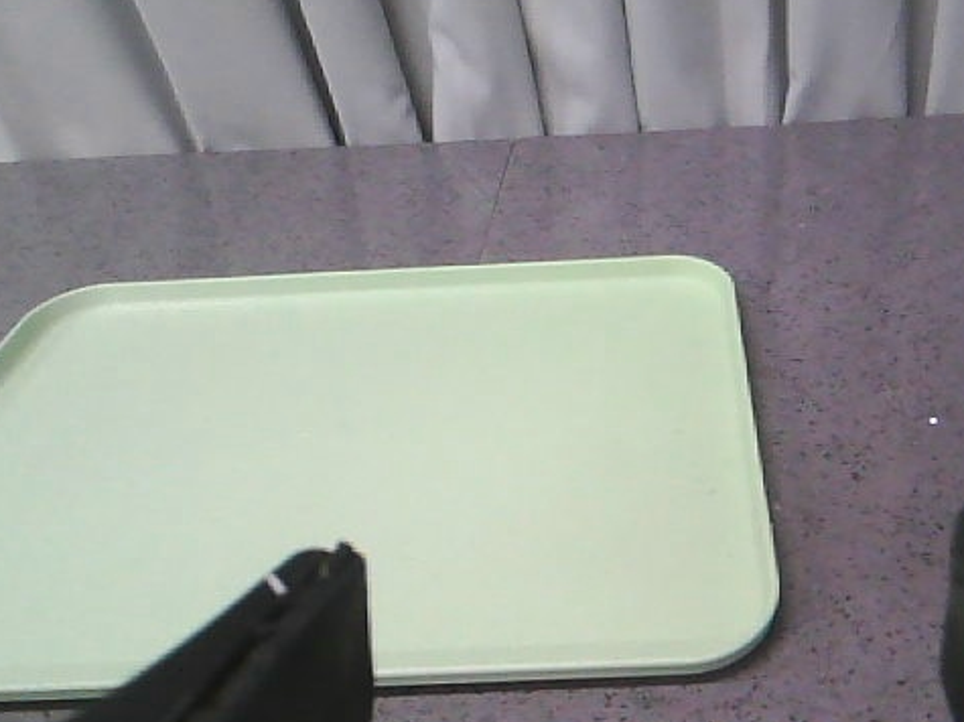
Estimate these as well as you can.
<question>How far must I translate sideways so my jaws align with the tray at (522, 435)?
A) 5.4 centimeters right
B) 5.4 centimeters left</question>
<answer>B</answer>
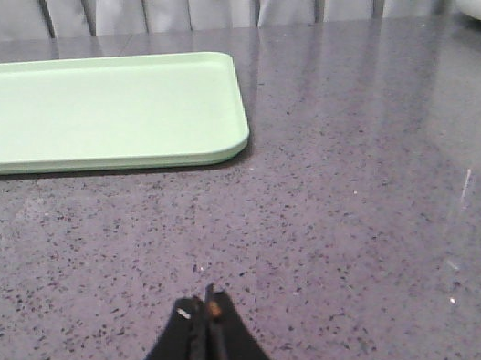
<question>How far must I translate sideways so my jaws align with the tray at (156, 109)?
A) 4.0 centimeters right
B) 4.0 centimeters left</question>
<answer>B</answer>
